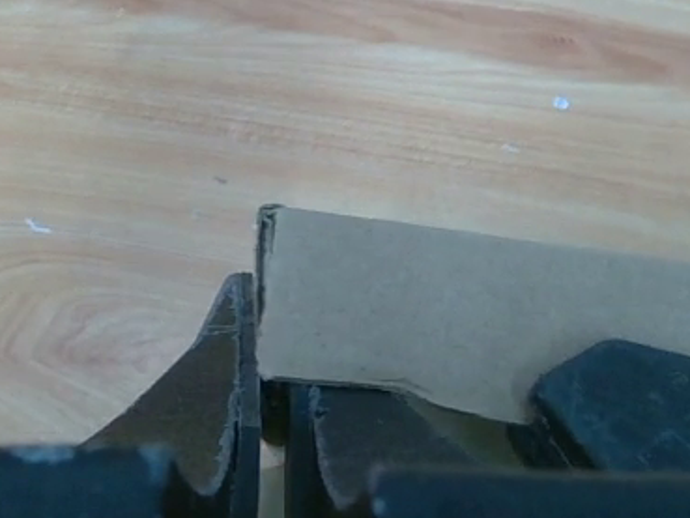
### For this image, is the spot at (313,105) less than 30 centimetres away from the camera?
yes

### Camera-wise, the spot at (442,331) or the spot at (90,193), which is closer?
spot at (442,331)

### If you measured straight from the spot at (43,85) to the spot at (442,331) with a ruler, what would you get in cm? Leave out the unit.
13.7

### How far does the spot at (43,85) lie from the point of view of this shot in cm? Leave out the unit.
19.3

### What's the distance to the spot at (12,395) from the camera position in cm? Leave out the unit.
18.0

